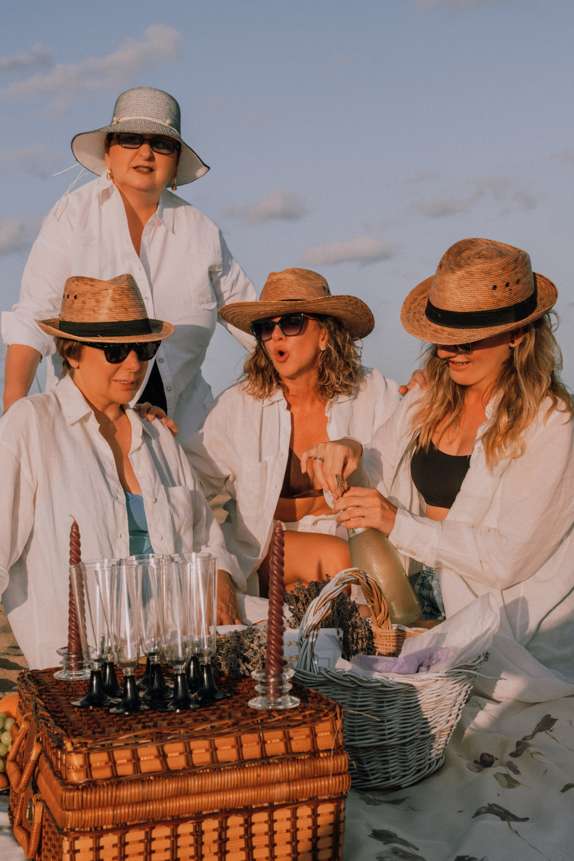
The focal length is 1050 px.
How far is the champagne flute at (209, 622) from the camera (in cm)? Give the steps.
Edge pixels: (201, 558), (209, 702)
Physical size ≈ 19.8 cm
Size in the image = √((209 - 201)² + (702 - 558)²) = 144 px
Depth = focal length × physical size / size in the image = 1050 × 19.8 / 144 = 144.4 cm
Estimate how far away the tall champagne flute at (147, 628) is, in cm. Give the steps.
Edge pixels: (146, 555), (148, 702)
Physical size ≈ 21.0 cm
Size in the image = √((148 - 146)² + (702 - 555)²) = 147 px
Depth = focal length × physical size / size in the image = 1050 × 21.0 / 147 = 150.0 cm
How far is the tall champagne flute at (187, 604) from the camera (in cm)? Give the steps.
Edge pixels: (200, 552), (189, 691)
Physical size ≈ 19.9 cm
Size in the image = √((200 - 189)² + (691 - 552)²) = 139 px
Depth = focal length × physical size / size in the image = 1050 × 19.9 / 139 = 150.3 cm
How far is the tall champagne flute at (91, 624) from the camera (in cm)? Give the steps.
Edge pixels: (92, 561), (92, 707)
Physical size ≈ 19.6 cm
Size in the image = 707 - 561 = 146 px
Depth = focal length × physical size / size in the image = 1050 × 19.6 / 146 = 141.0 cm
